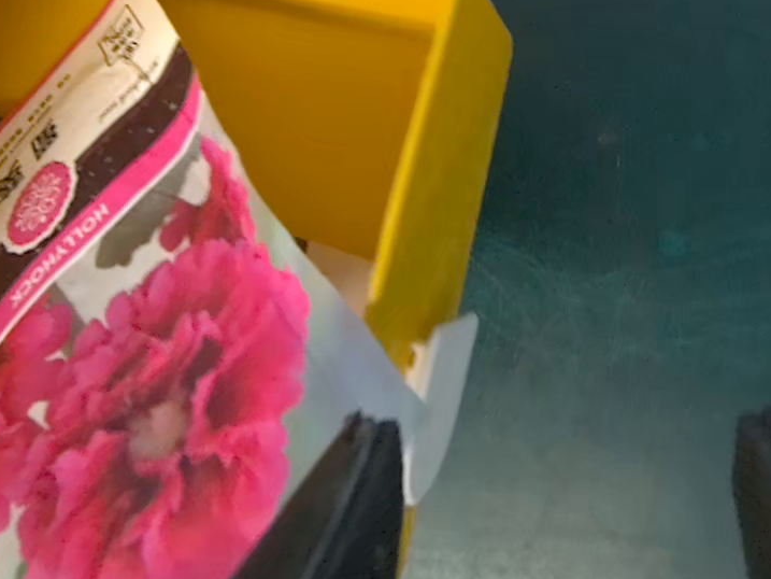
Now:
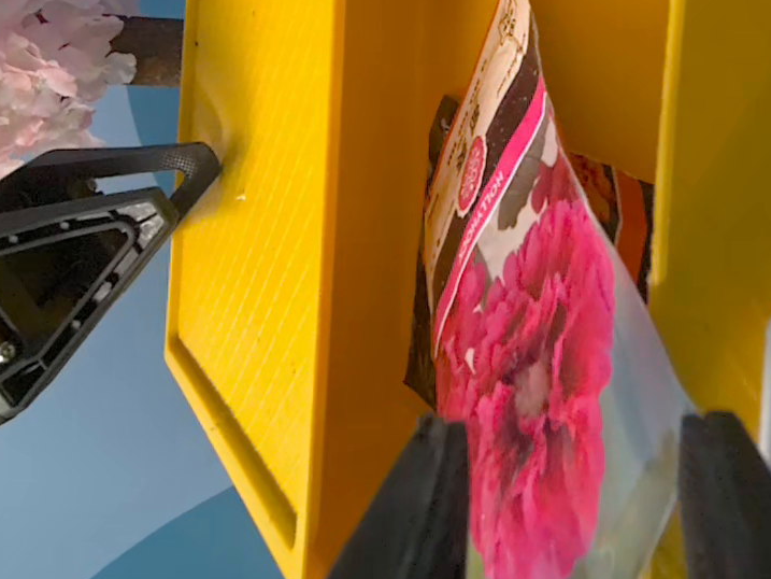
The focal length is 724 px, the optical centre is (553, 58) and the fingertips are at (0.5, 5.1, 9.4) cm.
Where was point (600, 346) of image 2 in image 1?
[286, 372]
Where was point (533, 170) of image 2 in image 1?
[164, 207]
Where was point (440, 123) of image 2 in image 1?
out of view
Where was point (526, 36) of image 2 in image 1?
[162, 65]
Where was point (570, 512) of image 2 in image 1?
[227, 536]
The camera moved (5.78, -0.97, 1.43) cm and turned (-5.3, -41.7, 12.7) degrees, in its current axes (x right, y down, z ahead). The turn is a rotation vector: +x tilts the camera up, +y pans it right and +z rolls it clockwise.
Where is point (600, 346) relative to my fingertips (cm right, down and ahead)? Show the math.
Same point in image 1: (286, 372)
Lens distortion: small
Corrected for the turn = (286, 372) rotated by (5.3, 41.7, -12.7) degrees = (905, 294)
Shift in x = 905 - 600 = 305 px
Pixels from centre = 905 - 553 = 352 px
Depth = (focal length * move right - pixels from centre * move ahead) / shift = (724 * 5.78 - 352 * 1.43) / 305 = (4184.72 - 503.36) / 305 = 3681.36 / 305 = 12.1 cm
Right of the camera: about 0.8 cm
Down from the camera: about 4.5 cm
Offset = (right, down, depth) - fingertips = (0.8, 4.5, 12.1) - (0.5, 5.1, 9.4) = (0.3, -0.6, 2.7) cm
Between the fingers? no
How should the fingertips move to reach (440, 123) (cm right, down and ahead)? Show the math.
Same point in image 1: out of view, so can't triangulate
Depth by eye: about 25.0 cm
Right of the camera = (x - centre x) * depth / focal length = (440 - 553) * 25.0 / 724 = -3.9 cm
Down from the camera = (y - centre y) * depth / focal length = (123 - 58) * 25.0 / 724 = 2.2 cm
Offset = (right, down, depth) - fingertips = (-3.9, 2.2, 25.0) - (0.5, 5.1, 9.4) = (-4.4, -2.9, 15.6) cm
Between the fingers? no
